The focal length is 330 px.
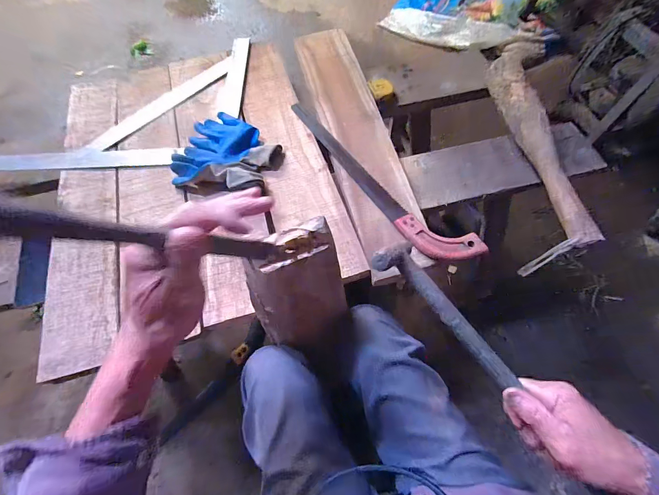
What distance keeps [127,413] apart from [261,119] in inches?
24.26

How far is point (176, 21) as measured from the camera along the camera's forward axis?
173.1 cm

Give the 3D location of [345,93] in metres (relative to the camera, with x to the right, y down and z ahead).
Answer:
(0.036, -0.346, 0.733)

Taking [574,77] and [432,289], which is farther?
[574,77]

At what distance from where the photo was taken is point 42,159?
2.354 feet

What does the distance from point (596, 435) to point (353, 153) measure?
55.6 cm

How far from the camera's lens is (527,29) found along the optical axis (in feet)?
4.729

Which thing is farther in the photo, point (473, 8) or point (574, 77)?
point (473, 8)

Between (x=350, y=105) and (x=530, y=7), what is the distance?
1391mm

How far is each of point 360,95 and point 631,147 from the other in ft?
3.336

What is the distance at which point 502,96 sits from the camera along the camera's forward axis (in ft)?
2.340

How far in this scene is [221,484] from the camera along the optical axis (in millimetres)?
840

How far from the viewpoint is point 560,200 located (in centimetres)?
59.6

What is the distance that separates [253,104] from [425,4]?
1453 millimetres

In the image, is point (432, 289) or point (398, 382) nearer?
point (432, 289)

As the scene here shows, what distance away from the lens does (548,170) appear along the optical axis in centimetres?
61.6

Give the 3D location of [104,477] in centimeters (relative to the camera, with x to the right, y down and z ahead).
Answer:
(-16.0, 16.3, 23.1)

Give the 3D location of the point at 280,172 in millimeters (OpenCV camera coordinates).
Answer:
(-97, -148, 643)

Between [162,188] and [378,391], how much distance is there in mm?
546

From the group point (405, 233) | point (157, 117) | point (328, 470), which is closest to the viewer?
point (328, 470)

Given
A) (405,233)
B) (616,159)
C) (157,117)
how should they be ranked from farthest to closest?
(616,159), (157,117), (405,233)

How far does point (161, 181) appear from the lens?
0.654 meters

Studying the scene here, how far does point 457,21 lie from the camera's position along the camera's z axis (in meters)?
1.525
